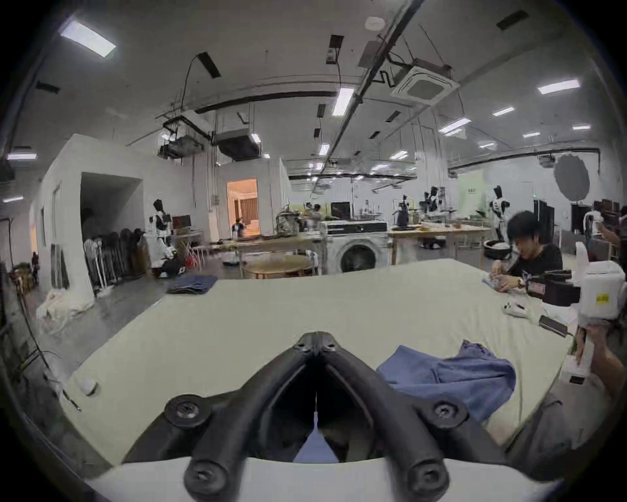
1. Checking: how far is point column 200, row 338 from my camera right now?
20.4 in.
2. What depth does the camera see point column 238, row 199 at?
249.0 in.
3. What distance is point column 226, row 148 from the camera at?
185.6 in.
4. Please compare point column 268, row 293 and point column 352, row 244 and say which is nearer to the camera.
Point column 268, row 293.
5. Estimate how far from the lens point column 346, row 290 is.
36.1 in.
6. At what distance from the camera does point column 242, row 286 appear?
40.3 in.
7. Can you measure point column 226, row 148 to point column 238, row 199?
79.4 in.
